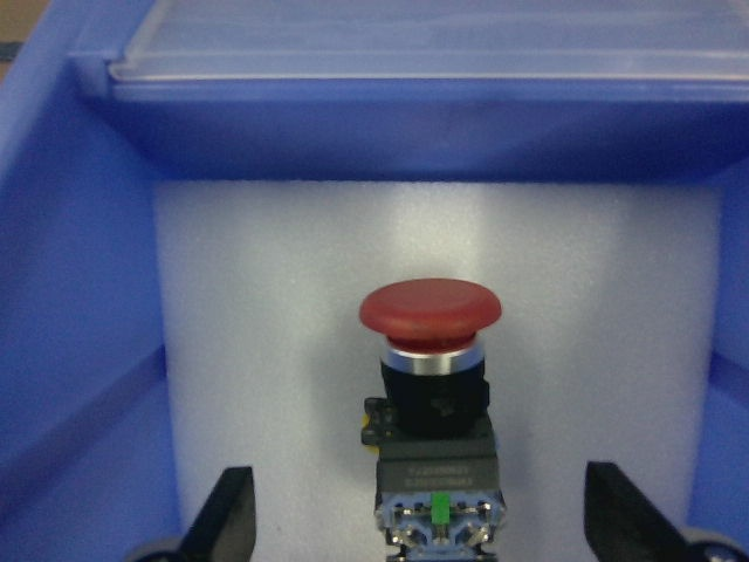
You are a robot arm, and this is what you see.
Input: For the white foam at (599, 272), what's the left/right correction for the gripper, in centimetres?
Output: 6.0 centimetres to the right, approximately.
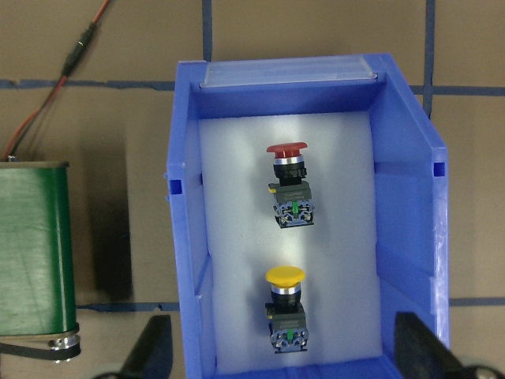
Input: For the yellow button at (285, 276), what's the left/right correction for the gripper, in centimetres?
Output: 1.9 centimetres to the right, approximately.
